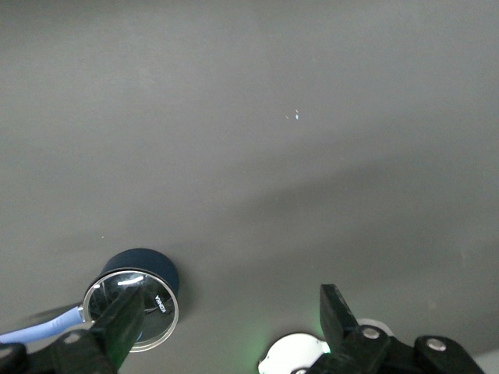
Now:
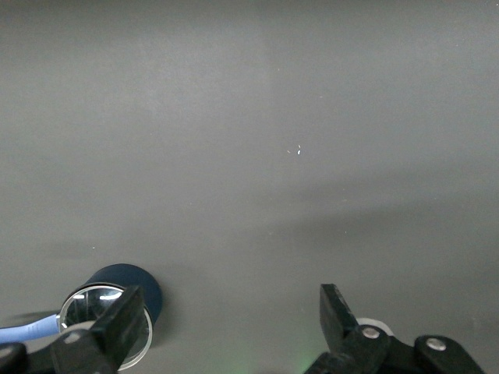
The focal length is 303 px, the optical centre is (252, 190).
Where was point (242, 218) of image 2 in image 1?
[249, 188]
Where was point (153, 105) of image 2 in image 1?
[147, 84]
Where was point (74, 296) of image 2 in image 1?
[94, 286]
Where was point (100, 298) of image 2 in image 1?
[121, 283]
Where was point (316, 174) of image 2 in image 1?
[315, 136]
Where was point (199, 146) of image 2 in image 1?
[199, 121]
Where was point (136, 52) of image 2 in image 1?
[121, 29]
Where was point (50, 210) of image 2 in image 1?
[51, 205]
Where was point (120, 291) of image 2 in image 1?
[140, 274]
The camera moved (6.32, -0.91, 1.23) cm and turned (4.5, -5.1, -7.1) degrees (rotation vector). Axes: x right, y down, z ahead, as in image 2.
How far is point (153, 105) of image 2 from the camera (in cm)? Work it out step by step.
Same point in image 1: (147, 84)
Lens distortion: small
Without the rotation = (147, 84) rotated by (-4.5, 5.1, 7.1) degrees = (190, 102)
Shift in x = 190 - 153 = 37 px
Pixels from centre = 190 - 252 = -62 px
Depth = (focal length * move right - pixels from centre * move ahead) / shift = (303 * 6.32 - (-62) * 1.23) / 37 = (1914.96 - (-76.26)) / 37 = 1991.22 / 37 = 53.8 cm
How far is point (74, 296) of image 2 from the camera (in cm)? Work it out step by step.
Same point in image 1: (94, 286)
Lens distortion: small
Without the rotation = (94, 286) rotated by (-4.5, 5.1, 7.1) degrees = (112, 290)
Shift in x = 112 - 74 = 38 px
Pixels from centre = 112 - 252 = -140 px
Depth = (focal length * move right - pixels from centre * move ahead) / shift = (303 * 6.32 - (-140) * 1.23) / 38 = (1914.96 - (-172.2)) / 38 = 2087.16 / 38 = 54.9 cm
